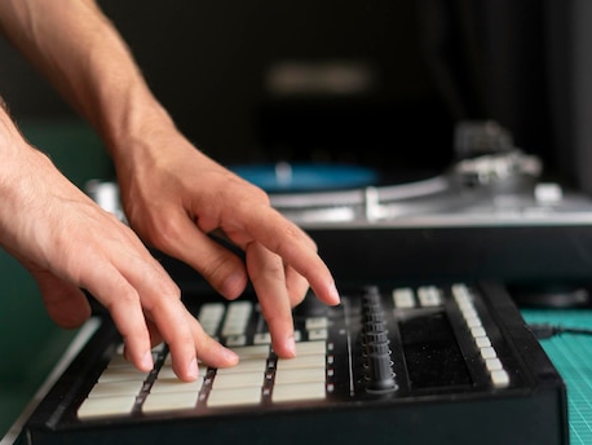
Q: What distance separates the blue object in background from the camera (cm)?
A: about 130 cm
